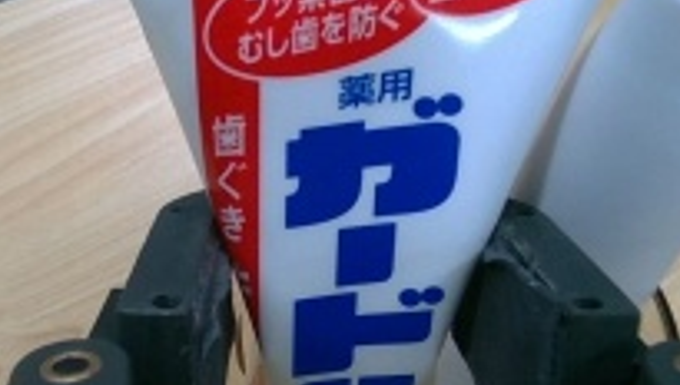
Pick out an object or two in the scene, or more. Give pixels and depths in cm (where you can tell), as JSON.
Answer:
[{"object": "white toothpaste tube", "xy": [366, 144], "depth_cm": 7.9}, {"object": "white toothbrush handle", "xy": [665, 94]}]

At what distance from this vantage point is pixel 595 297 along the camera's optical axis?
3.04 inches

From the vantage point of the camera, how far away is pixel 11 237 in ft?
0.774

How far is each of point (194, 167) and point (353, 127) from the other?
0.640 feet

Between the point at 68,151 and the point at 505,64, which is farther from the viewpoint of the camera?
the point at 68,151

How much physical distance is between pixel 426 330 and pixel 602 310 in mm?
25

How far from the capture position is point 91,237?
23.9 centimetres

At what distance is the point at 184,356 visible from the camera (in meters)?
0.072

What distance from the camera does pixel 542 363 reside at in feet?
0.257

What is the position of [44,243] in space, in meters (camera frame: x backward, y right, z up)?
(-0.235, -0.100, -0.017)

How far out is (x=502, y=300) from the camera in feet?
0.288

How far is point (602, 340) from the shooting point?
0.075m

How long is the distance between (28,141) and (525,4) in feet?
0.784

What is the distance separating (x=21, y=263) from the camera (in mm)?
229

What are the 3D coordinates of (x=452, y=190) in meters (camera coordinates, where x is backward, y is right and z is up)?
(-0.083, 0.013, 0.000)

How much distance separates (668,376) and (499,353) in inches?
0.93

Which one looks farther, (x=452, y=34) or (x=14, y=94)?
(x=14, y=94)
